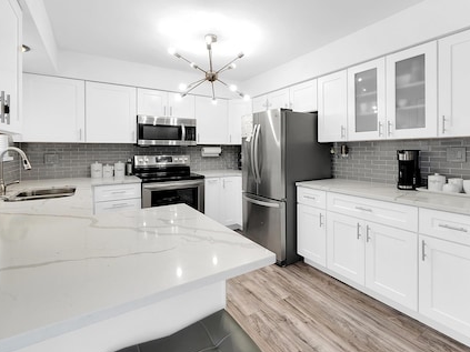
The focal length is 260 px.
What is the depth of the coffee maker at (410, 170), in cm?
239.5
